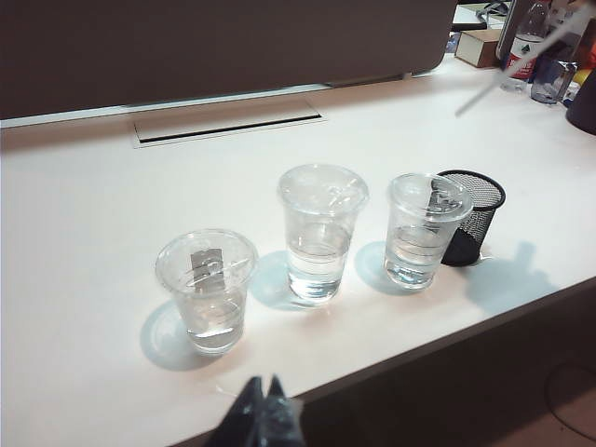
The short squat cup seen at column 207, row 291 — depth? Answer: Roughly 386 mm
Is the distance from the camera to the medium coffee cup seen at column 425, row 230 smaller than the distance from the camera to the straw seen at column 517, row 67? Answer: Yes
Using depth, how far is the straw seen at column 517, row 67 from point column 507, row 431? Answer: Roughly 942 mm
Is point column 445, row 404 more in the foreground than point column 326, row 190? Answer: No
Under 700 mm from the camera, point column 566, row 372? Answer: No
